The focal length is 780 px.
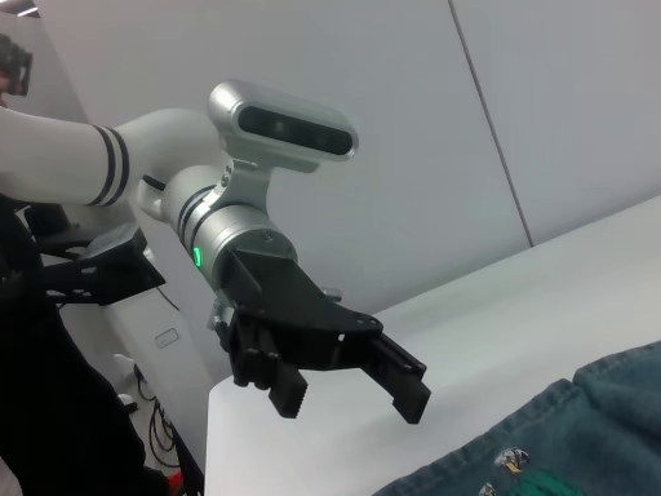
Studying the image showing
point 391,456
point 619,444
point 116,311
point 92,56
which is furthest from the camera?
point 116,311

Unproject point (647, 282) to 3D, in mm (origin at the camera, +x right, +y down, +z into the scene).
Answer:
(271, 29, 666)

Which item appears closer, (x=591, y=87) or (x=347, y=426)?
(x=347, y=426)

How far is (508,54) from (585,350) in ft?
1.244

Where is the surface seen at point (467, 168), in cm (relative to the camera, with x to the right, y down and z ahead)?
(15.2, -8.8, 86.1)

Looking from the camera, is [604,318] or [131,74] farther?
[131,74]

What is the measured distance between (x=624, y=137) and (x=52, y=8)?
0.619m

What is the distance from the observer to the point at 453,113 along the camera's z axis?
0.846 meters

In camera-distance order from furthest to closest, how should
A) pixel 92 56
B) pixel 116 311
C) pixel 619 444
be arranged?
pixel 116 311, pixel 92 56, pixel 619 444

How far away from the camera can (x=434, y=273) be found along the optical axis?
0.883 meters

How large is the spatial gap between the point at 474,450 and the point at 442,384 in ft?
0.403

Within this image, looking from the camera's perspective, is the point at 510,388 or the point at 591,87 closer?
the point at 510,388

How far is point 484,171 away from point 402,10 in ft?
0.640

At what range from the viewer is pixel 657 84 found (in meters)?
0.863

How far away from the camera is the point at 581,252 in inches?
31.52

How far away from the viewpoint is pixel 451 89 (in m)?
0.840

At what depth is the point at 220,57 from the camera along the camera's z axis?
80.7cm

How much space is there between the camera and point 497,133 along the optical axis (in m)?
0.857

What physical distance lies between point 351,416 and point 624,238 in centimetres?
34.7

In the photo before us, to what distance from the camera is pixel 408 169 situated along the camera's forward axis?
85.5 centimetres

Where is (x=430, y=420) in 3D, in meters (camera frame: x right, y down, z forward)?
(0.075, 0.129, 0.585)

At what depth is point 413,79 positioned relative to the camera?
833mm

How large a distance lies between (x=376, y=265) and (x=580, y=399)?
385 mm
